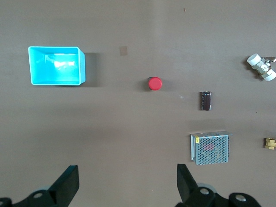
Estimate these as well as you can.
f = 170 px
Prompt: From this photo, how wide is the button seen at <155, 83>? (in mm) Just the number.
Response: 41

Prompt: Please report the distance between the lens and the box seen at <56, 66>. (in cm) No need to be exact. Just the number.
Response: 54

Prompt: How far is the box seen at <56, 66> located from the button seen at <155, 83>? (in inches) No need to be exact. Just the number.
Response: 13

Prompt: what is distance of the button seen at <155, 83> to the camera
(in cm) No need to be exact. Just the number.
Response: 48

